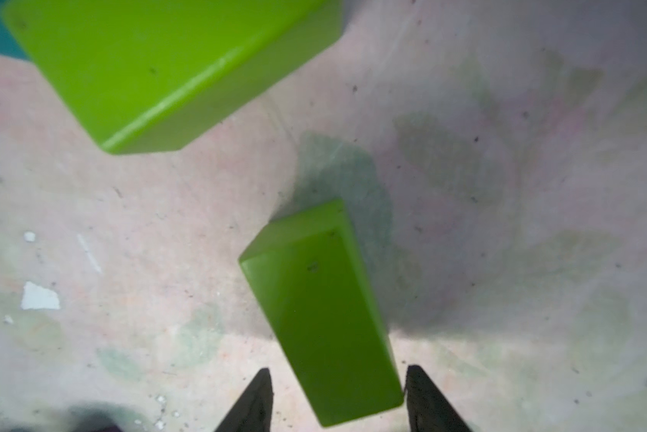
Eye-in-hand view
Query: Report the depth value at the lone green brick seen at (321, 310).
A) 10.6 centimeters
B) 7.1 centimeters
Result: B) 7.1 centimeters
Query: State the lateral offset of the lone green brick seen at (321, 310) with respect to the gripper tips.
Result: 0.3 centimeters left
